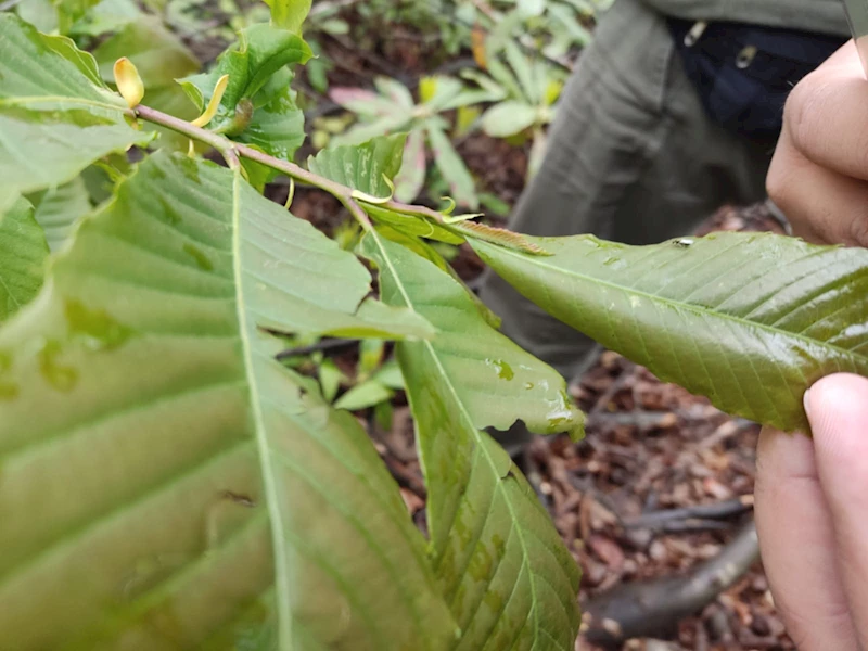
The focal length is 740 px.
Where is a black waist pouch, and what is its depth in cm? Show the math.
Pixel: (749, 68)
Endpoints: (684, 64), (825, 60)
Size in the image = √((825 − 684)² + (64 − 60)²) = 141 px
Actual size ≈ 14.0 cm
Distance from the camera = focal length × actual size ÷ size in the image = 740 × 14.0 ÷ 141 = 73.5 cm
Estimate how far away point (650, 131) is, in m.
0.86
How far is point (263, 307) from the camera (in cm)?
30.7
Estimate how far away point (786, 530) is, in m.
0.47
